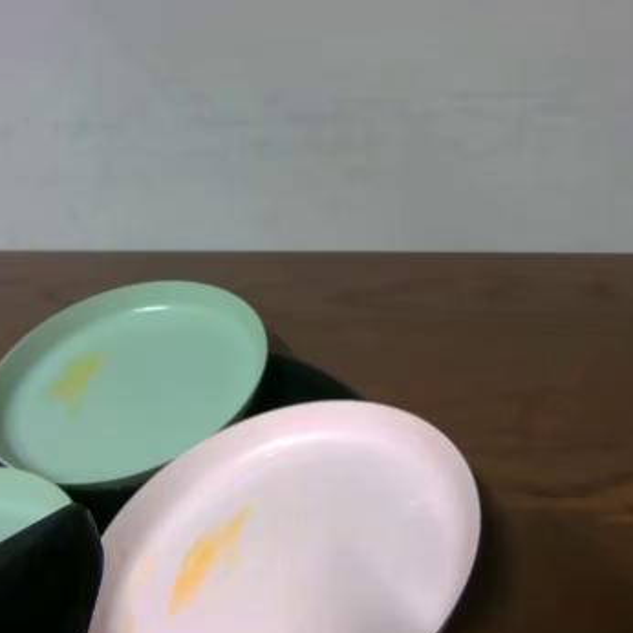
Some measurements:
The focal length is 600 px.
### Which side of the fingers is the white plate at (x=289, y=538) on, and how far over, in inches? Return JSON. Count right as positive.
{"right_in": -1.7}

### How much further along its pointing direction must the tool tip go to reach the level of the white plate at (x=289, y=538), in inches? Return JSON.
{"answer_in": 5.8}

